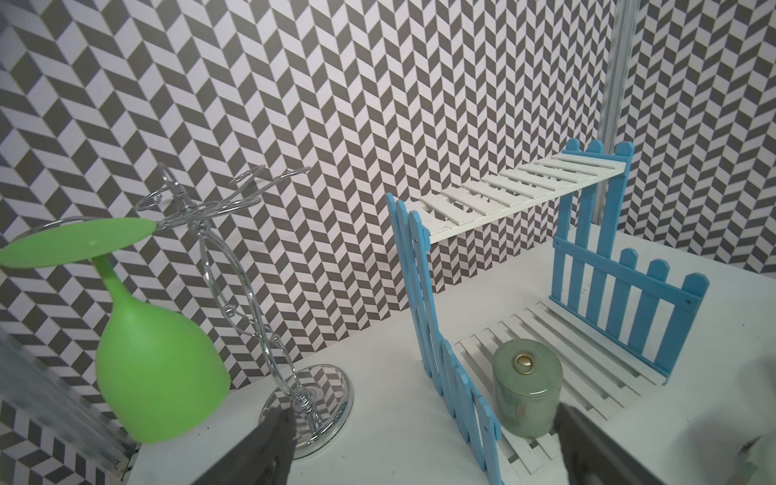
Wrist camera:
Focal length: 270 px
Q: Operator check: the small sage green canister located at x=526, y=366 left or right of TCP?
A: It's right for the small sage green canister located at x=526, y=366.
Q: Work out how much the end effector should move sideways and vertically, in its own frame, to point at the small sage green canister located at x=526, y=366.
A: In the gripper's frame, pointing the fingers straight at the small sage green canister located at x=526, y=366 calls for a shift of 13.9 centimeters to the right and 16.8 centimeters down.
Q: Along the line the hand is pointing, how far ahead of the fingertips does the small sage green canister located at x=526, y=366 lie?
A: Around 17.8 centimeters to go.
